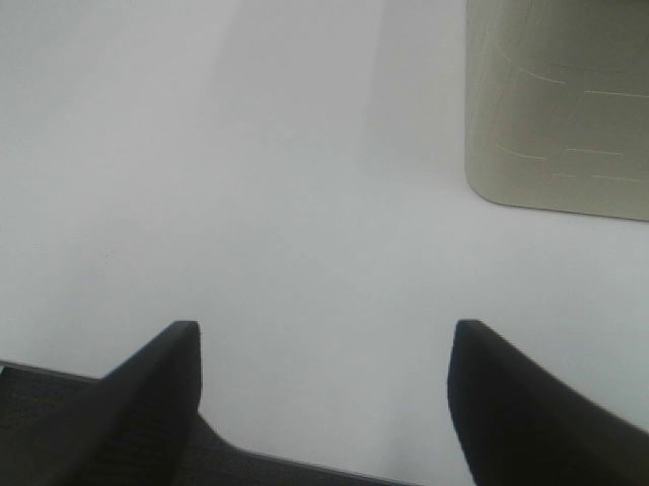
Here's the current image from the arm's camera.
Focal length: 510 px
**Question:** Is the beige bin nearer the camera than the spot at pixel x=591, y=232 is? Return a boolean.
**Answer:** true

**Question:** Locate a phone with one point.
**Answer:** I can't answer that: there isn't a phone in the photo.

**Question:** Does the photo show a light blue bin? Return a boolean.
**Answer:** false

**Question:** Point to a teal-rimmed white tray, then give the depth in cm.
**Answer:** I can't tell, because I don't see any teal-rimmed white tray.

